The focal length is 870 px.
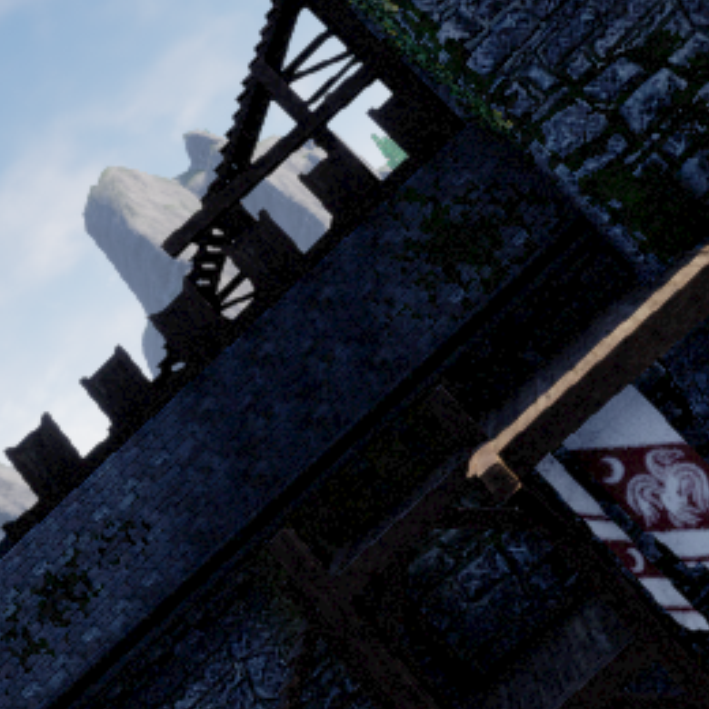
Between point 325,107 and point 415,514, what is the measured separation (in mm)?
8662

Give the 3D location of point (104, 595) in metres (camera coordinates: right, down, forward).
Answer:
(-4.58, 4.23, 16.56)

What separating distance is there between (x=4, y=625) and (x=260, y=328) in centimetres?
724

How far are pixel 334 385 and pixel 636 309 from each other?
5875 millimetres

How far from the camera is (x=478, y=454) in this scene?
1194 centimetres

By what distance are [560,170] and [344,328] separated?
476 cm

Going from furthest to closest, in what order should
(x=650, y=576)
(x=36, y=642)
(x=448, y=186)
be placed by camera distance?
(x=36, y=642) → (x=448, y=186) → (x=650, y=576)

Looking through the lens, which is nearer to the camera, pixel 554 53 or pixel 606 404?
pixel 606 404

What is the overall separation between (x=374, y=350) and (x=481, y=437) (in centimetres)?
373

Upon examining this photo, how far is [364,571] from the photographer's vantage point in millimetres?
12910

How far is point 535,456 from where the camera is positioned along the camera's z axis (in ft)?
35.6

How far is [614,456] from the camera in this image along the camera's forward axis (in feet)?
36.3

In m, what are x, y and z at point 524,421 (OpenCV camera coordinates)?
(2.10, 0.74, 11.42)

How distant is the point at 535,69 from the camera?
13312 millimetres

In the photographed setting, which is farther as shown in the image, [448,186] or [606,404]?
[448,186]

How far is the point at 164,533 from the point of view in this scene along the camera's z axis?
16.4m

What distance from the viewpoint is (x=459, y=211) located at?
51.4ft

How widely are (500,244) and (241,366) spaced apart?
5184mm

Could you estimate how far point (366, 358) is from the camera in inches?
627

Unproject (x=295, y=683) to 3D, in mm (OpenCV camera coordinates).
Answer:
(-884, 4485, 13268)

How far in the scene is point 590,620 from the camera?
14561 millimetres

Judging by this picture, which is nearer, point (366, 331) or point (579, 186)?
point (579, 186)

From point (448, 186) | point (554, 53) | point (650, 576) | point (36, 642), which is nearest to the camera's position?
point (650, 576)
